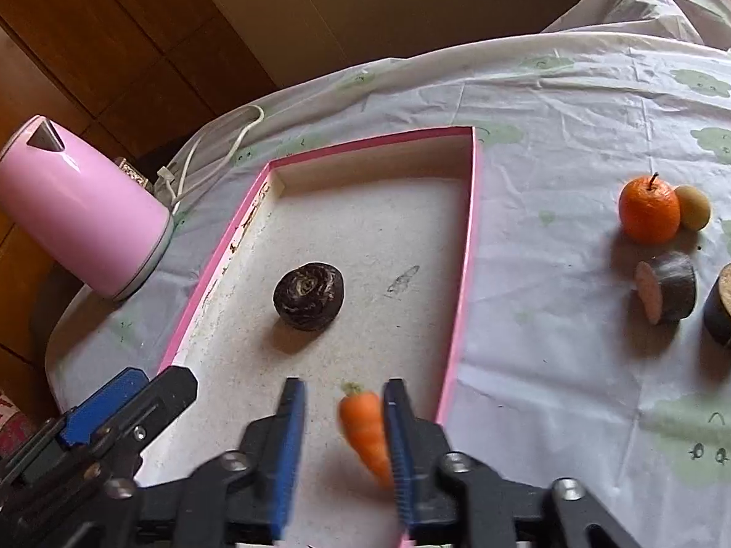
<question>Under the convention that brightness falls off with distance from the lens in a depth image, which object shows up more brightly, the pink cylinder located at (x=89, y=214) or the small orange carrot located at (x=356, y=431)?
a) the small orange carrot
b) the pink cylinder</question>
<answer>a) the small orange carrot</answer>
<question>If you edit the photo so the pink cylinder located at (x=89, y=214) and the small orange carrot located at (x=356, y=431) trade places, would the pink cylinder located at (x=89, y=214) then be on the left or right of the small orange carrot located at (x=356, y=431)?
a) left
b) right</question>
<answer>b) right</answer>
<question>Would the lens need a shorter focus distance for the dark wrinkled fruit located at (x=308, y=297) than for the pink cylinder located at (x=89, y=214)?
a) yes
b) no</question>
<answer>a) yes</answer>
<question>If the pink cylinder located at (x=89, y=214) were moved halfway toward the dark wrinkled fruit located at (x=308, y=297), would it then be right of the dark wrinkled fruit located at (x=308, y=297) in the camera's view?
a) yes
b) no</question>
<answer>b) no</answer>
